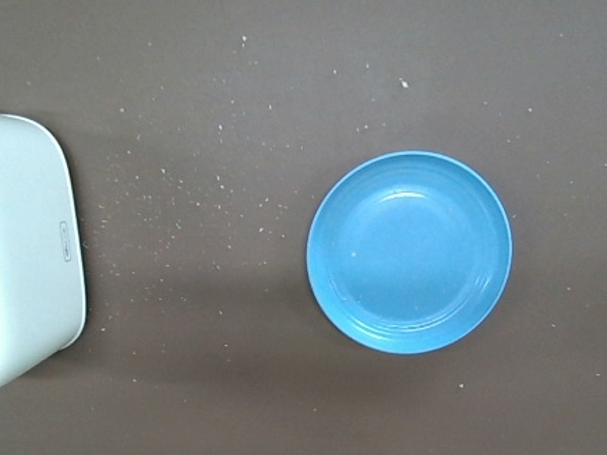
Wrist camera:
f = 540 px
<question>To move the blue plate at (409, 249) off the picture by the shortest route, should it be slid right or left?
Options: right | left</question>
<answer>right</answer>
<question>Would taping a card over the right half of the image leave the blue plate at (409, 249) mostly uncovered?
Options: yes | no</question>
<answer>no</answer>
